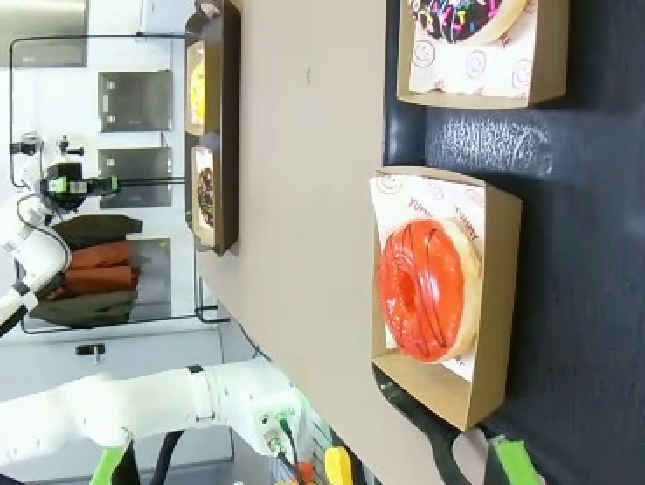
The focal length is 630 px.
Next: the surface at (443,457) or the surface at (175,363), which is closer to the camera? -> The surface at (443,457)
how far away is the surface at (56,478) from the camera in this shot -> Roughly 4.10 metres
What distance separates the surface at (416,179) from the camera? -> Roughly 0.40 metres
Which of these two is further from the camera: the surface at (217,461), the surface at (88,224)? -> The surface at (217,461)
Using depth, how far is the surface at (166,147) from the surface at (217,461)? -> Roughly 2.66 metres
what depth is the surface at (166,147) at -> Roughly 4.13 metres
